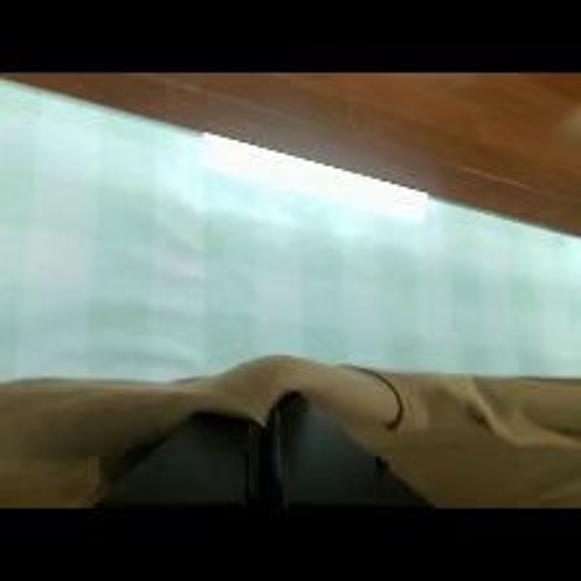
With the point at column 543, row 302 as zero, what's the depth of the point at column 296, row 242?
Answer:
Roughly -12.8 cm.
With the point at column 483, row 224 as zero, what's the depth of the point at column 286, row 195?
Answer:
Roughly -10.5 cm.
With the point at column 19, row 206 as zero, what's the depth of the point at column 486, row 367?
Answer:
Roughly 16.1 cm.
